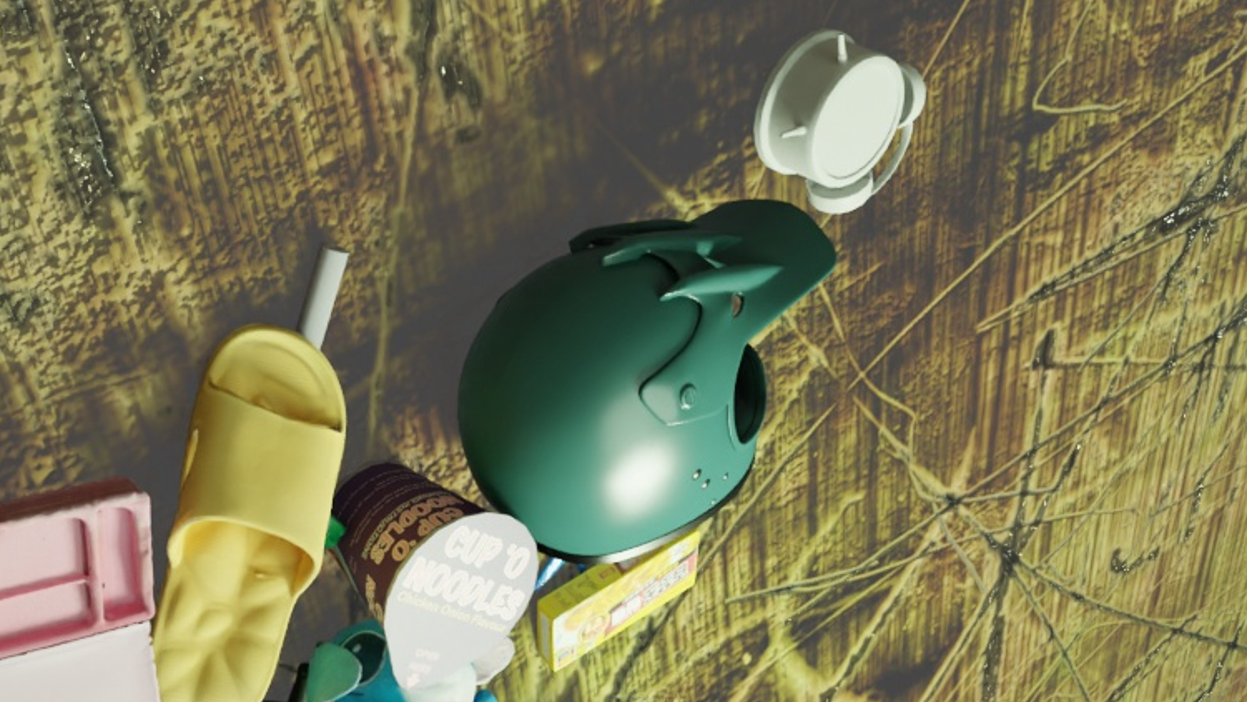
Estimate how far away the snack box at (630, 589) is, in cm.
126.3
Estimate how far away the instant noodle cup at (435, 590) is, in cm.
105.4
